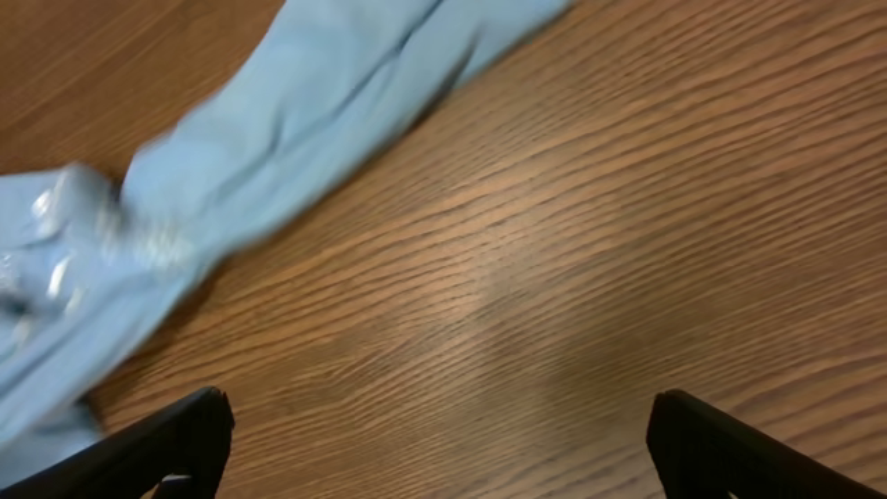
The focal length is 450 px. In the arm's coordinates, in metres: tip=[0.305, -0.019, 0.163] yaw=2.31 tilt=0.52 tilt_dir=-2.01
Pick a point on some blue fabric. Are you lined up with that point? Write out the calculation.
Blue fabric: at (355, 61)
Going straight down, the gripper lands at: (503, 322)
Gap right in the image ≈ -0.098 m
Gap up in the image ≈ 0.167 m
Image right, in the arm's axes = (cos(yaw), sin(yaw)) = (cos(2.31), sin(2.31)) = (-0.674, 0.739)
Image up, in the arm's axes = (-sin(yaw), cos(yaw)) = (-0.739, -0.674)
Move = gap right * image right + gap up * image up = -0.098 * (-0.674, 0.739) + 0.167 * (-0.739, -0.674) = (-0.057, -0.185) m
New position = tip + move = (0.305, -0.019) + (-0.057, -0.185) = (0.248, -0.204) m
Length of the move = sqrt((-0.057)^2 + (-0.185)^2) = 0.194 m
Lined up (within 0.02 m)? 0.194 >= 0.02, so no
